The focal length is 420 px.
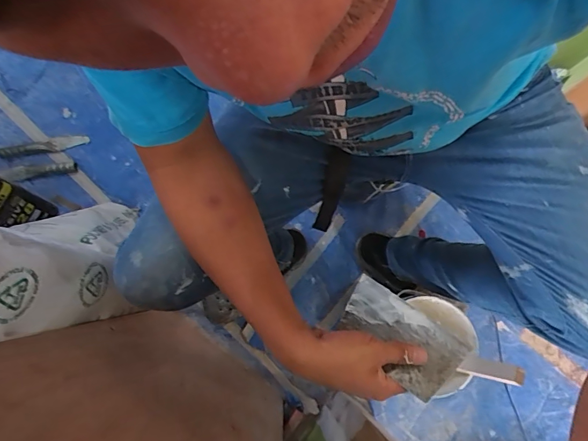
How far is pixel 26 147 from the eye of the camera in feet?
3.144

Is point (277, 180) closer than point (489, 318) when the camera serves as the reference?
Yes

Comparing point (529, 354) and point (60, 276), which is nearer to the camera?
point (60, 276)

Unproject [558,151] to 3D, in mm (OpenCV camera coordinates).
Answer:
(317, -84, 519)

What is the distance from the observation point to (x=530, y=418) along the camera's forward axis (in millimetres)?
922

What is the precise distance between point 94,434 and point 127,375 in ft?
0.481

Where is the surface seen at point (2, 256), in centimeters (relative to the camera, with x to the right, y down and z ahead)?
(-28.1, 3.4, 38.7)

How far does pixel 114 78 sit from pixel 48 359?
0.953 feet

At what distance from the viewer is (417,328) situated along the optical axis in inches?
19.16

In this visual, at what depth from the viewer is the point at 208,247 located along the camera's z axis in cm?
40.7

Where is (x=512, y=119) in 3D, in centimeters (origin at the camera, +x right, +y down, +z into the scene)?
(27.0, -12.5, 53.2)

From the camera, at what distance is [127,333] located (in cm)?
61.4

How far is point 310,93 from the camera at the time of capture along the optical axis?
15.32 inches

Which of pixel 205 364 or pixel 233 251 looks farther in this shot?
pixel 205 364

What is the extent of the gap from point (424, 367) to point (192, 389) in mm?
333

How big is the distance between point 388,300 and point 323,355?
0.134 meters

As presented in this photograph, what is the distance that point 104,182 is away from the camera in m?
0.955

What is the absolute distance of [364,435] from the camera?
0.612 metres

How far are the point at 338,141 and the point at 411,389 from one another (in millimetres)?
269

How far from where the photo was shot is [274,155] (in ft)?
1.665

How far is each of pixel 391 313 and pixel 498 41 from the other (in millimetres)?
322

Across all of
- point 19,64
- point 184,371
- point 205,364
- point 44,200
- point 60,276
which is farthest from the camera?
point 19,64

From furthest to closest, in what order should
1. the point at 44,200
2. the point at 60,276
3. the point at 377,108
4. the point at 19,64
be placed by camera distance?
the point at 19,64 > the point at 44,200 > the point at 60,276 > the point at 377,108
